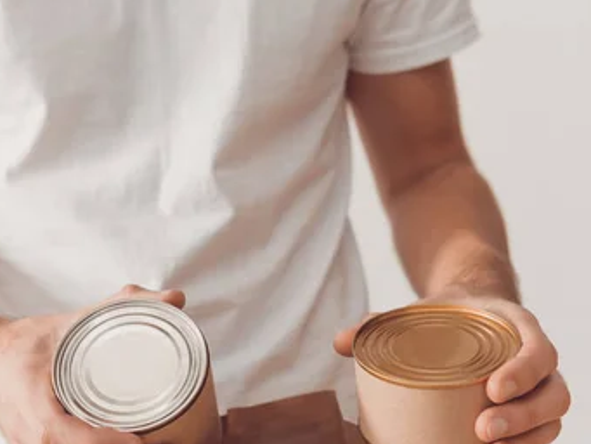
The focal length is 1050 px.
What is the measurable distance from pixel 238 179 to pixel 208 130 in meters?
0.05

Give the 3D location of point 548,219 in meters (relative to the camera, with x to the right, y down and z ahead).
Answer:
(0.38, 0.00, 1.61)

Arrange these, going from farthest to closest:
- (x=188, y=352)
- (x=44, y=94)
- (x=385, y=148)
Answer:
(x=385, y=148)
(x=44, y=94)
(x=188, y=352)

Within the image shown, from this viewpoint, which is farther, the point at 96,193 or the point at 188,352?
the point at 96,193

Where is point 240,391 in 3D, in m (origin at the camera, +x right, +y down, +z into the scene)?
(-0.05, 0.15, 0.93)

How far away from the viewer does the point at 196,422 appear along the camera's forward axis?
0.60 meters

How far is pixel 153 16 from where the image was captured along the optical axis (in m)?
0.87

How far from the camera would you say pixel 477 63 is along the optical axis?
5.05ft

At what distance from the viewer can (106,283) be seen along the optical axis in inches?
35.3

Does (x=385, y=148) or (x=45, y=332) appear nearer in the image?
(x=45, y=332)

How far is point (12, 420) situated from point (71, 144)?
1.06 ft

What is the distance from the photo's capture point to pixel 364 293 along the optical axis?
1.03m

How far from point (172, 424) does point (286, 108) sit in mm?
409

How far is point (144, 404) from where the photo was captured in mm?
589

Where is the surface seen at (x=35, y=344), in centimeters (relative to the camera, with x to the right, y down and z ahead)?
(-16, 7, 63)

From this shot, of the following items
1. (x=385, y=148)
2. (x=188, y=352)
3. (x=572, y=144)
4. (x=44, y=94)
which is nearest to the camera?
(x=188, y=352)

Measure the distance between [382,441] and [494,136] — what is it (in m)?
1.01

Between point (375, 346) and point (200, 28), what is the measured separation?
1.16 feet

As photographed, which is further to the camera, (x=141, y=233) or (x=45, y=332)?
(x=141, y=233)

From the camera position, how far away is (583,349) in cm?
164

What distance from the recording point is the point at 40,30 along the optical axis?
33.5 inches

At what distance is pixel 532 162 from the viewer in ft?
5.21

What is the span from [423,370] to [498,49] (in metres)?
1.01
